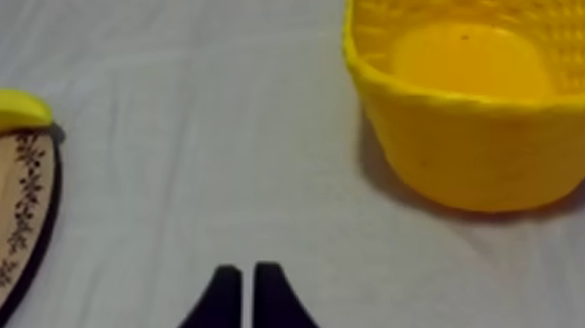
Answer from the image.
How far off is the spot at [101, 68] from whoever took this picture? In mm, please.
446 mm.
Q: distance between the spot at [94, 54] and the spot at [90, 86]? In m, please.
0.048 m.
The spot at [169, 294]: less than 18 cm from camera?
No.
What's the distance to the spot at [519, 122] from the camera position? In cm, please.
22.7 cm.
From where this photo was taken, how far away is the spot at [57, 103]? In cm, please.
42.2 cm.
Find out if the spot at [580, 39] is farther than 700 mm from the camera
No.
